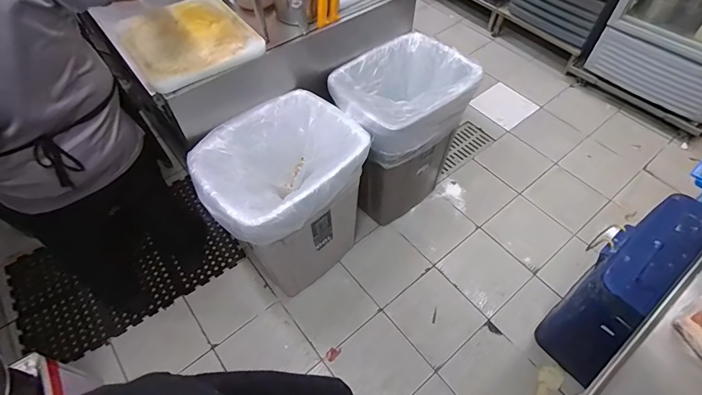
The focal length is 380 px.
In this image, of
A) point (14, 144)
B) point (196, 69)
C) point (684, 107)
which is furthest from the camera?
point (684, 107)

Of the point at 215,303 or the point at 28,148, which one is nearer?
the point at 28,148

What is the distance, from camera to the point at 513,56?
8.206 feet

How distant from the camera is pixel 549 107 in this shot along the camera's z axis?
2.19m

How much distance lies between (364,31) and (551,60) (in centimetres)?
159.4

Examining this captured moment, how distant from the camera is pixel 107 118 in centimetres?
93.2

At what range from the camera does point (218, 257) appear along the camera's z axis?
1.68 m

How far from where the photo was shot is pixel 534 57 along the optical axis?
2433 millimetres

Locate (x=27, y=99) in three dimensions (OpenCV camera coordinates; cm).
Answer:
(-66.0, -19.9, 77.0)

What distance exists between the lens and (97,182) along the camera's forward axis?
1034mm

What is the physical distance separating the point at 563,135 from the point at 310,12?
1590 millimetres

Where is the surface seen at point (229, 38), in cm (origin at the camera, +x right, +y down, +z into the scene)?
(-37.3, -48.8, 115.8)

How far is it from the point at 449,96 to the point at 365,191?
1.652ft

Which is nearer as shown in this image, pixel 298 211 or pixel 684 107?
pixel 298 211

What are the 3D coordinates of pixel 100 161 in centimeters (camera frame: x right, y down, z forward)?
(-64.9, -9.3, 97.7)

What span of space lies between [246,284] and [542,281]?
1.26m

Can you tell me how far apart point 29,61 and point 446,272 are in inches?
58.77

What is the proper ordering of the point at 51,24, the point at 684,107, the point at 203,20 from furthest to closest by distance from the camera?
the point at 684,107 → the point at 203,20 → the point at 51,24

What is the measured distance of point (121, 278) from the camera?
1.65m

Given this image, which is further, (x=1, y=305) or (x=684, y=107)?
(x=684, y=107)

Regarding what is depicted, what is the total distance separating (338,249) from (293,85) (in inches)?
28.07

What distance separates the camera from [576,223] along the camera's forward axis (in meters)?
1.76

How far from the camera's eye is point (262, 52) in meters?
1.14
